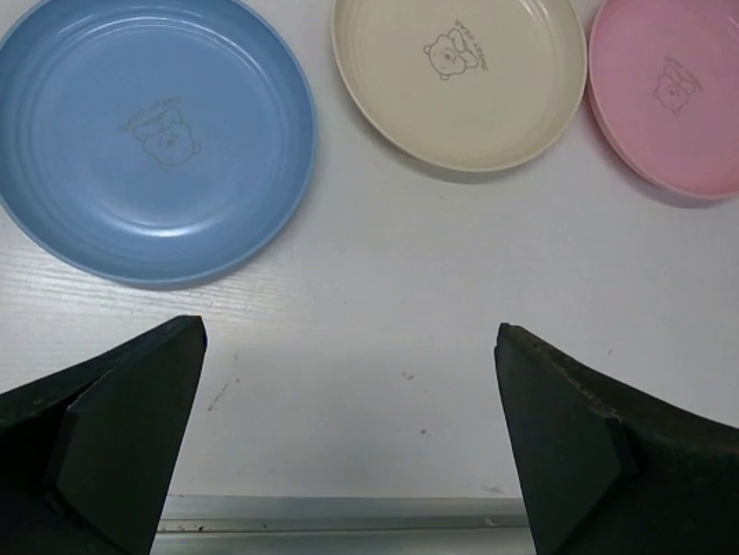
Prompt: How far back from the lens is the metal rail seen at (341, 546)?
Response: ~14.4 in.

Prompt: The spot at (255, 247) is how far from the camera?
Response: ~13.5 in.

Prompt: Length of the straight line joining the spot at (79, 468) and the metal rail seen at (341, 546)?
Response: ~12.5 in.

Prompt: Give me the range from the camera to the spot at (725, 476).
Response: ~2.1 in.

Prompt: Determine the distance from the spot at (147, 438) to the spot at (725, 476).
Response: ~4.1 in.

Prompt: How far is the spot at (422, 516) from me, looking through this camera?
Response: ~14.8 in.

